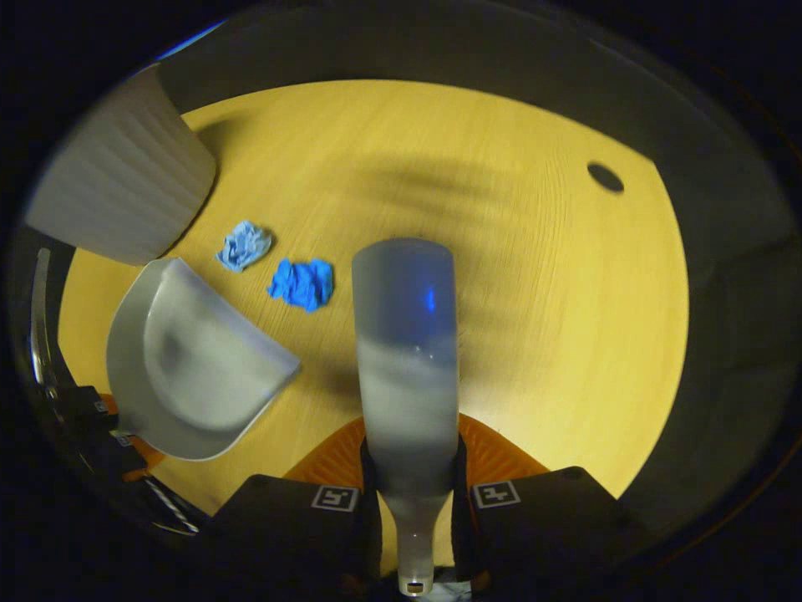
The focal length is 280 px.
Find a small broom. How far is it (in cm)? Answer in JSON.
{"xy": [405, 334], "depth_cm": 8.7}
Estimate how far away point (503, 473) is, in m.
0.077
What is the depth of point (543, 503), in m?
0.052
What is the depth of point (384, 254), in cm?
8.6
